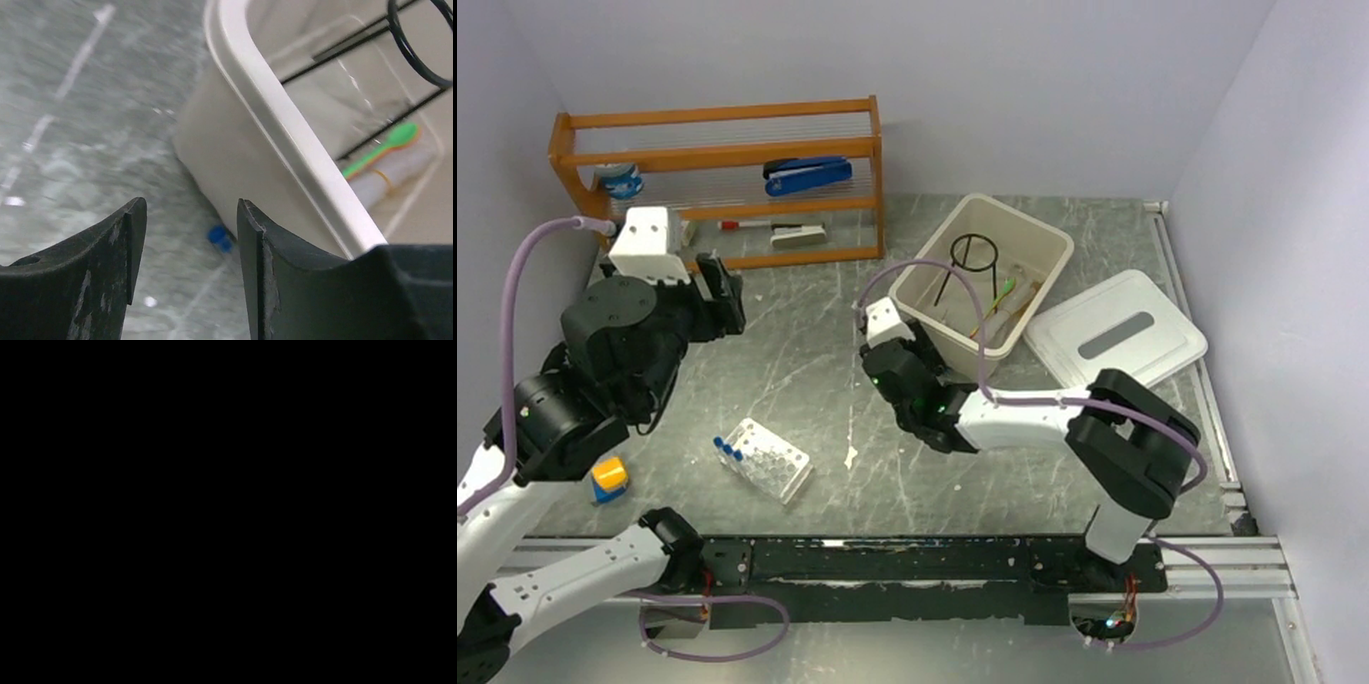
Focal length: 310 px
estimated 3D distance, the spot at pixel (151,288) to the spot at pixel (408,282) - 21 centimetres
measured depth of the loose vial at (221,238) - 24 centimetres
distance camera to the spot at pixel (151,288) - 21 centimetres
